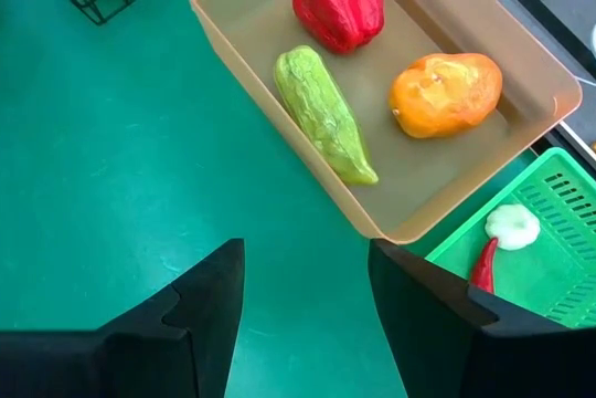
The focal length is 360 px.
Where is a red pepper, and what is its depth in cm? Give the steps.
Pixel: (343, 22)
Edge pixels: (305, 27), (382, 27)
Size in pixels = 382 - 305 = 77 px
True size: about 6.5 cm
Distance from the camera = focal length * true size / size in pixels = 360 * 6.5 / 77 = 30.4 cm
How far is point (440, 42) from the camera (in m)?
0.326
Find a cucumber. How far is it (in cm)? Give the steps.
Pixel: (317, 105)
Edge pixels: (286, 53), (362, 183)
Size in pixels = sqrt((362 - 286)^2 + (183 - 53)^2) = 151 px
True size: about 11.7 cm
Distance from the camera = focal length * true size / size in pixels = 360 * 11.7 / 151 = 27.9 cm
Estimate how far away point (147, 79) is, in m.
0.320
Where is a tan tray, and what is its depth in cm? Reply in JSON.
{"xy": [432, 170], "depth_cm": 30.4}
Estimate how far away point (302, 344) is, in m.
0.273
